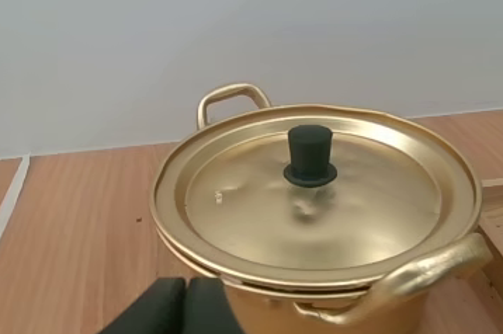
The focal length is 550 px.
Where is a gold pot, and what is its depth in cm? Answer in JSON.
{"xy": [326, 212], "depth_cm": 26.0}
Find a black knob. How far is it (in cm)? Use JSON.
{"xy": [311, 170], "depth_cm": 27.6}
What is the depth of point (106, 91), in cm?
46.5
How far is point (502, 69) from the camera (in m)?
0.491
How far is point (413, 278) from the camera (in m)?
0.199
